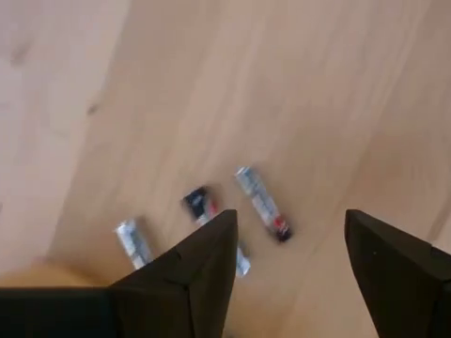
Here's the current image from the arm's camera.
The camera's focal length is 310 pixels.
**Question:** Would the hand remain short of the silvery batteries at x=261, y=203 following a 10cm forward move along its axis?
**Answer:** no

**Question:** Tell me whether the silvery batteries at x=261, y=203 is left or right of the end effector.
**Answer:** left

